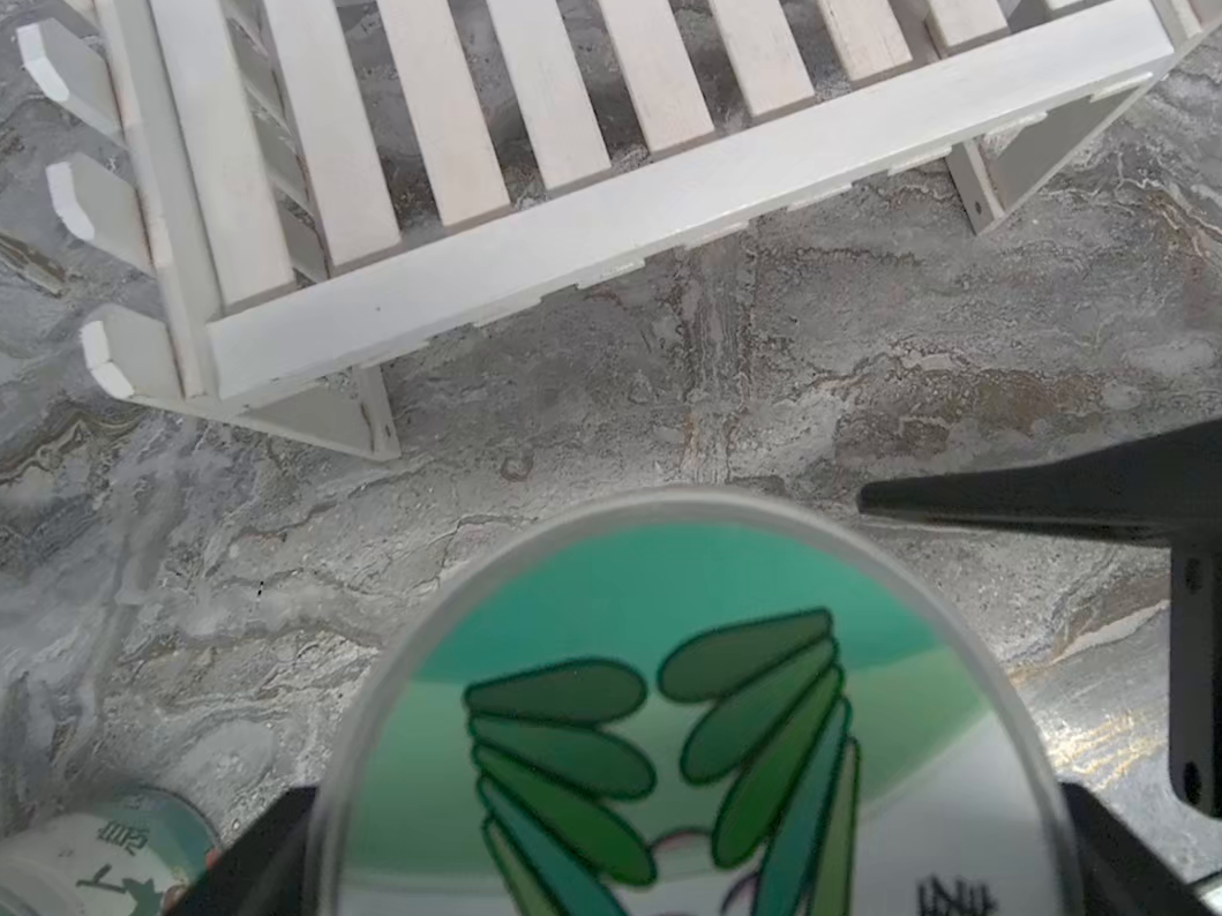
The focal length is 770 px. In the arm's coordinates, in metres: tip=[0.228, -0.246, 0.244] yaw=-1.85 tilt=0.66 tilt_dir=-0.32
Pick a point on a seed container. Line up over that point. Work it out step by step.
Seed container: at (694, 865)
Going straight down, the gripper lands at: (686, 836)
Offset right in the image ≈ 0.000 m
Offset up in the image ≈ 0.002 m
Image right, in the arm's axes = (cos(yaw), sin(yaw)) = (cos(-1.85), sin(-1.85)) = (-0.276, -0.961)
Image up, in the arm's axes = (-sin(yaw), cos(yaw)) = (0.961, -0.276)
Move = offset right × image right + offset up × image up = 0.000 × (-0.276, -0.961) + 0.002 × (0.961, -0.276) = (0.002, -0.001) m
Target = tip + move = (0.228, -0.246) + (0.002, -0.001) = (0.230, -0.247) m
Distance to move = √(0.002² + (-0.001)²) = 0.002 m
Already lined up (within 0.02 m)? 0.002 < 0.02, so yes
